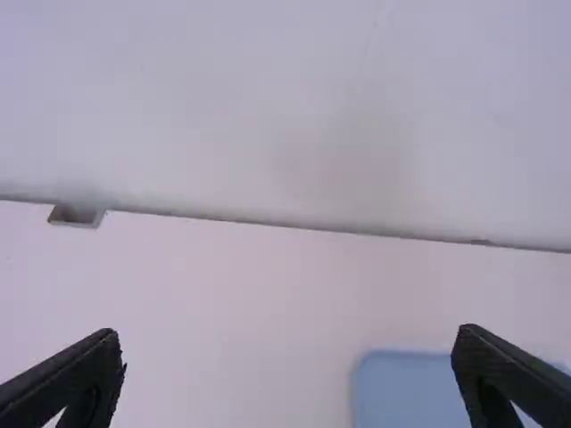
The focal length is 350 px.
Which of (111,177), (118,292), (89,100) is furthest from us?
(111,177)

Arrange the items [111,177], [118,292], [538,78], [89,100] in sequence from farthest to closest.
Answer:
1. [111,177]
2. [118,292]
3. [89,100]
4. [538,78]

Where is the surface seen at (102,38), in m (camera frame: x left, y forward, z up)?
(0.164, 0.307, 0.159)

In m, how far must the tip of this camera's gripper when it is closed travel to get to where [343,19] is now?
0.280

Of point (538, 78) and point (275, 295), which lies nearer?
point (538, 78)

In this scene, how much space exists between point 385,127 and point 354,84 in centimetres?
6.5

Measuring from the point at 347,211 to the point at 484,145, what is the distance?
7.24 inches

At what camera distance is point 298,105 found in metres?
0.356

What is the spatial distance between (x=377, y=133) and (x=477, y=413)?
0.333 meters

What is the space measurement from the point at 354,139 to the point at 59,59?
302mm

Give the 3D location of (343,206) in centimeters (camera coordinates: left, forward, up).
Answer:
(-7.8, 48.1, 1.6)

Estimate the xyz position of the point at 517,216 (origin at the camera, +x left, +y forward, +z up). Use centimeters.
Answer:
(-32.5, 48.7, 0.3)

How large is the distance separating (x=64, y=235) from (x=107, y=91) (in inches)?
7.92

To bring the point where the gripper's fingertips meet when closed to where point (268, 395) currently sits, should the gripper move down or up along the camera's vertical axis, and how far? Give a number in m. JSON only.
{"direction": "down", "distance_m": 0.147}

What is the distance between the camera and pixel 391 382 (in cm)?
37.8

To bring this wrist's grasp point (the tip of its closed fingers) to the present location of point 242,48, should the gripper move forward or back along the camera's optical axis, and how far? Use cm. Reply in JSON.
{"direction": "forward", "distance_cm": 21.5}

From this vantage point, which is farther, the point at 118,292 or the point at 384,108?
the point at 118,292

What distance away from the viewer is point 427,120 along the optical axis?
36.6cm

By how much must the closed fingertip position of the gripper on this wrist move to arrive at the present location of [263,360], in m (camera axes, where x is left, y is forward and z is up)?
(0.026, 0.283, -0.119)

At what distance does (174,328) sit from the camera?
15.21 inches

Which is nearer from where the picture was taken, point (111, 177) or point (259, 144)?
point (259, 144)

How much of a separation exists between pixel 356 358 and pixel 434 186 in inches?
9.17

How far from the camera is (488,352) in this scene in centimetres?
7.8

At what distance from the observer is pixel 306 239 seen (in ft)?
1.585

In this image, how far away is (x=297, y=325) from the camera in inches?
16.01

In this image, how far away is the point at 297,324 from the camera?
0.407 m

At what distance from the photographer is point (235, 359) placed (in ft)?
1.229
